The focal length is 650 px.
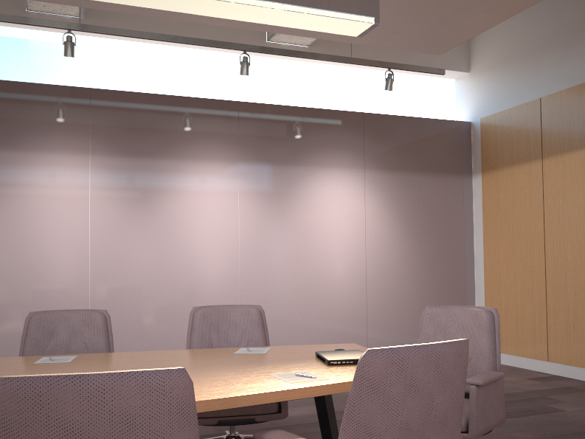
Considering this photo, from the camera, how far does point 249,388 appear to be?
2411 mm

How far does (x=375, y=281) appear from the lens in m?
7.76

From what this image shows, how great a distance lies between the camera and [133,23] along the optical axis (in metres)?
6.97

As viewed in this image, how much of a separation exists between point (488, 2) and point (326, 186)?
3273mm

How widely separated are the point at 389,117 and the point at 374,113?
206mm

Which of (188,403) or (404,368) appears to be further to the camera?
(404,368)

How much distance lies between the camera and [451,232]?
26.9ft

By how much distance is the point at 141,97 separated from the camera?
6933mm

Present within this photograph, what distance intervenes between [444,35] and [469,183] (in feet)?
10.8

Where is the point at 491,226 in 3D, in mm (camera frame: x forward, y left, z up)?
(7967, -2450, -82)

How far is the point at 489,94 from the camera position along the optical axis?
8.07 meters

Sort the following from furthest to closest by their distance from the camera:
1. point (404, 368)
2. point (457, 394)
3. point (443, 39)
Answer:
point (443, 39) > point (457, 394) > point (404, 368)

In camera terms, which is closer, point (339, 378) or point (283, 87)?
point (339, 378)

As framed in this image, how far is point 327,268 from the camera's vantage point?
755cm

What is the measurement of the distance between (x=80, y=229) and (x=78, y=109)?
1.21m

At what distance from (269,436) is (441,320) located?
188 cm

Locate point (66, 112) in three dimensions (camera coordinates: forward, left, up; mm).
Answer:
(6656, 2256, 1068)

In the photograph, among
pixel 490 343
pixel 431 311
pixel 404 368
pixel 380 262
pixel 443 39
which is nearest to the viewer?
pixel 404 368

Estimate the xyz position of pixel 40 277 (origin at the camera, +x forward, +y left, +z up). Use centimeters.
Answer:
(646, 245, -57)

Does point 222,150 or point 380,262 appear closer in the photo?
point 222,150

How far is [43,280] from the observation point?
6.46 meters

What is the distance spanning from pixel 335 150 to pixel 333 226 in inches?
35.2

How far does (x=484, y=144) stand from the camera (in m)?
8.14
